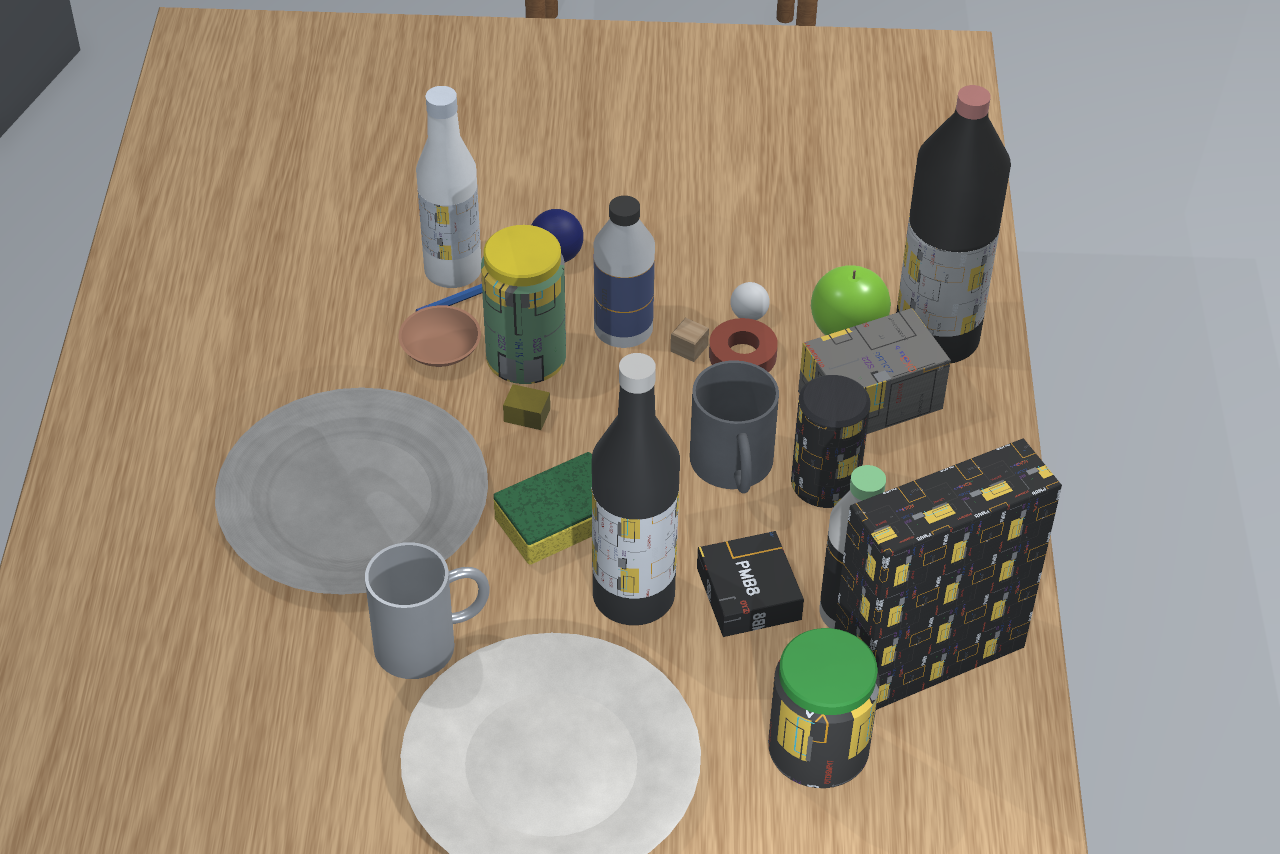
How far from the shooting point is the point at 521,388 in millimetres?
2201

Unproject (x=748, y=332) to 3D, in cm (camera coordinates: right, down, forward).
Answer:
(10.9, -9.5, 226.5)

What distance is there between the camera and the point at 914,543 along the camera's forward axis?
1815mm

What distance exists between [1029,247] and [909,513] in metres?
1.510

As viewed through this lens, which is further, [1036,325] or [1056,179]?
[1056,179]

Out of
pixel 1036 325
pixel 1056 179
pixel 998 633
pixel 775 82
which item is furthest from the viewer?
pixel 1056 179

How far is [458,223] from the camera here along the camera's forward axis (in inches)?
89.14

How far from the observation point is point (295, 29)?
8.574 feet

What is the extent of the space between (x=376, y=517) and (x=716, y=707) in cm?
38.0

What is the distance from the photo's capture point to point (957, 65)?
8.475 feet

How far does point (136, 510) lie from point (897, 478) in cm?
72.5

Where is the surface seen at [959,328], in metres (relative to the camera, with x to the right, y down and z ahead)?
(0.317, -0.098, 2.228)

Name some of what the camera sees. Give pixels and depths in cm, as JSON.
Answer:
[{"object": "block", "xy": [526, 407], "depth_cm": 218.4}, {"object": "mug", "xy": [733, 442], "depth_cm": 209.9}]

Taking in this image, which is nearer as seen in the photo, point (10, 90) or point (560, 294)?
point (560, 294)

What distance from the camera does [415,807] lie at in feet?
6.186

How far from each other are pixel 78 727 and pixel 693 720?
0.536 m

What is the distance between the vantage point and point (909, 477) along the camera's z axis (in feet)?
7.091

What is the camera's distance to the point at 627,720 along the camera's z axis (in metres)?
1.962
